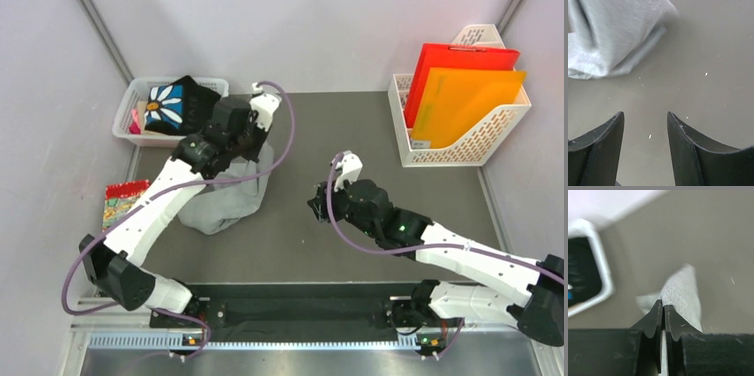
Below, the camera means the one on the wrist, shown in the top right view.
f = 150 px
Q: How far left/right must the TCP travel to sit in line with the grey t-shirt located at <614, 35>? Use cm. Round it.
A: left 6 centimeters
Q: gripper pushed 10 centimeters where it points... still short of the grey t-shirt located at <614, 35>? Yes or no?
A: yes
